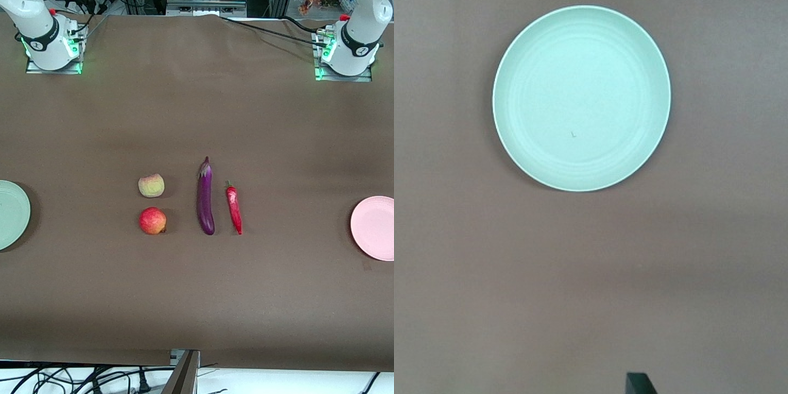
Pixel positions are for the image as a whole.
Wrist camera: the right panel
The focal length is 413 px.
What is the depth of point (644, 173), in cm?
56.9
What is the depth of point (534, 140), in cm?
54.8
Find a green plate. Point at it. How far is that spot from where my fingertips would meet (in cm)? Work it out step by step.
Where the fingertips would meet: pixel (508, 381), depth ≈ 16.4 cm
Green plate: pixel (581, 98), depth ≈ 53.5 cm
Forward = object depth − fingertip depth = 53.5 − 16.4 = 37.1 cm
Right of the fingertips ≈ 7.0 cm
Down from the fingertips ≈ -23.4 cm
Distance = √(forward² + right² + down²) = √(37.1² + 7.0² + (-23.4)²) = 44.4 cm
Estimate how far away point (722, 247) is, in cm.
60.2
